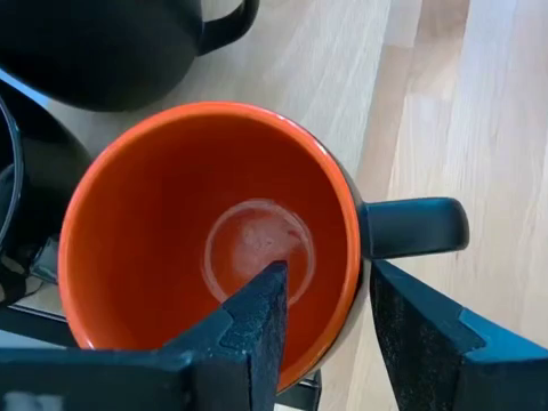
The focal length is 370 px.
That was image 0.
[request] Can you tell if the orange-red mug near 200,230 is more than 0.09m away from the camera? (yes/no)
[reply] Yes.
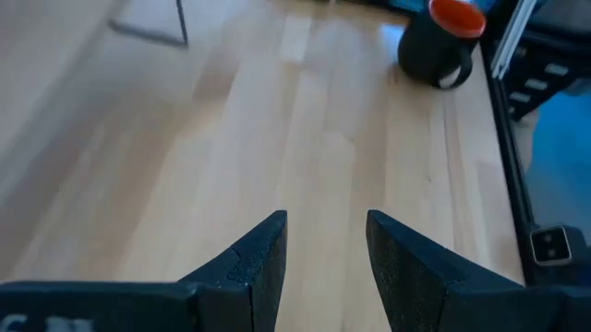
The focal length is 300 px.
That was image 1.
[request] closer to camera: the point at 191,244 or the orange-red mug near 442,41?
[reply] The point at 191,244.
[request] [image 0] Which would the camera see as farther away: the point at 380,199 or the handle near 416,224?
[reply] The point at 380,199.
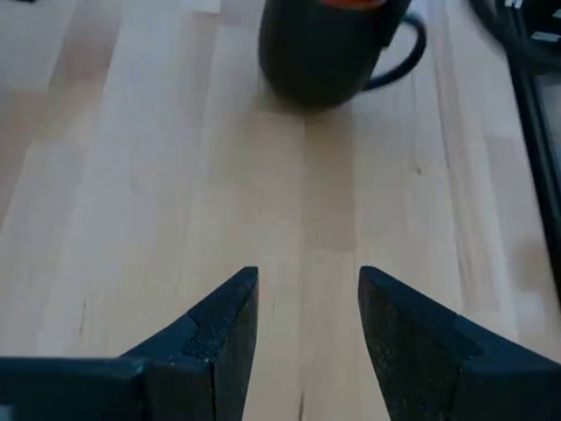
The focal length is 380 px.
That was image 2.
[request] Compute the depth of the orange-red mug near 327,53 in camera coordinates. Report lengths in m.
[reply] 0.290m.
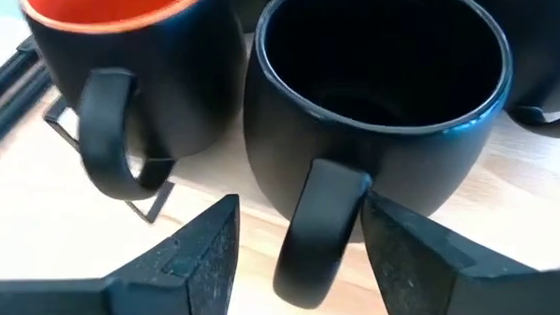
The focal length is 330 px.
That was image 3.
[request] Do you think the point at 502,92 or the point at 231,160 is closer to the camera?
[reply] The point at 502,92.
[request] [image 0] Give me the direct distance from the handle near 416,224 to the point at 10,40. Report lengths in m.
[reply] 0.162m.
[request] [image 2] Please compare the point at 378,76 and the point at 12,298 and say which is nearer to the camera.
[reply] The point at 12,298.
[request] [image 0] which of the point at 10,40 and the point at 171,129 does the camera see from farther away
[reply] The point at 10,40.
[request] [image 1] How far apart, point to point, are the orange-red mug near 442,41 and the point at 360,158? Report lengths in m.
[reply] 0.203m.
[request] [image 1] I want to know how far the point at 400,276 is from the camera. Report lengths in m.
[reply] 0.078m.
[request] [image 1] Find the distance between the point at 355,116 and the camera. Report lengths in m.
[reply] 0.441m.
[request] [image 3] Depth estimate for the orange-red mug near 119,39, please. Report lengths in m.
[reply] 0.121m.
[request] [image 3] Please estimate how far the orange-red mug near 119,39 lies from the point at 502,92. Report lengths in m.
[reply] 0.136m.
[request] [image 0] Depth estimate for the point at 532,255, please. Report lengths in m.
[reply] 0.326m.
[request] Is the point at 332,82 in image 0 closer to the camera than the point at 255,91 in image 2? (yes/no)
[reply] Yes.
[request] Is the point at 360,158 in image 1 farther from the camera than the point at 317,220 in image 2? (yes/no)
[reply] Yes.
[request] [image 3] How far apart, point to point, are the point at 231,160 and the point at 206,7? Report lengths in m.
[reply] 0.107m.
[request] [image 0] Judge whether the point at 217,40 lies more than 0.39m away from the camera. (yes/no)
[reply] No.
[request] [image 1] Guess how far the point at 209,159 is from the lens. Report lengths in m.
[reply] 0.372m.
